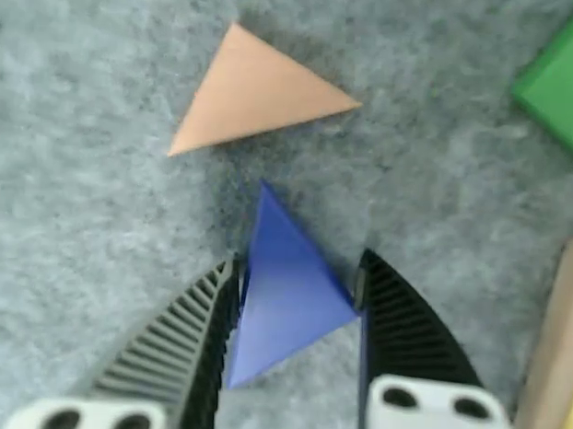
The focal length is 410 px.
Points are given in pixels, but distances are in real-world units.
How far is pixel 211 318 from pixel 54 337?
6.5 cm

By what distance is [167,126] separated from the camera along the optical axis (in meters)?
0.109

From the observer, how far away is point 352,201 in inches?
4.62

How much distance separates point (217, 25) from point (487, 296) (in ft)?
0.359

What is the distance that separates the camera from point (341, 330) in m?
0.131

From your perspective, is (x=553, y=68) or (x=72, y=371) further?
(x=72, y=371)

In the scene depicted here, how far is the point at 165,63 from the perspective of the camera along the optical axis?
0.104 metres

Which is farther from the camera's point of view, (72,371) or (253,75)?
(72,371)

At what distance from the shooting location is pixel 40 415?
6.9cm

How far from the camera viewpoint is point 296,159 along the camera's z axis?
0.113 meters

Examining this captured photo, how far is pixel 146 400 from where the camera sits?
3.01 inches

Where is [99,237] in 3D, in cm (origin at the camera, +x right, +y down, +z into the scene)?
(-5.4, 0.7, 11.9)

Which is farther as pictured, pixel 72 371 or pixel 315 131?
pixel 72 371

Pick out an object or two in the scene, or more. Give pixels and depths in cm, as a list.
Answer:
- dark blue triangle (285, 297): 11.6 cm
- tan triangle (258, 95): 10.0 cm
- green square (554, 85): 9.9 cm

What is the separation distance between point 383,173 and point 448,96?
2.5cm

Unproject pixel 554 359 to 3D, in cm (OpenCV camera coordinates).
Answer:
(8.5, 4.6, 13.3)

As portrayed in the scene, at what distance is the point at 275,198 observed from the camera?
0.113 meters

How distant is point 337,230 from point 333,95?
0.039 metres
